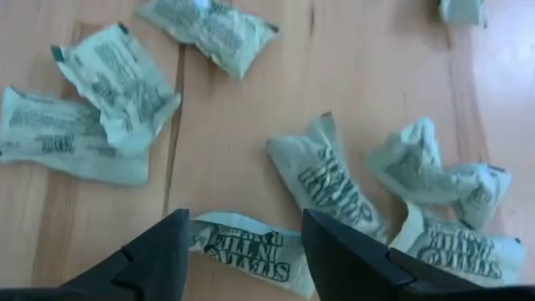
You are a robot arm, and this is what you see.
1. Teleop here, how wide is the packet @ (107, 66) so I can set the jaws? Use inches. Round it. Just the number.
1
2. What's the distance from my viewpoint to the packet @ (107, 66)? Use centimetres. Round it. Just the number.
12
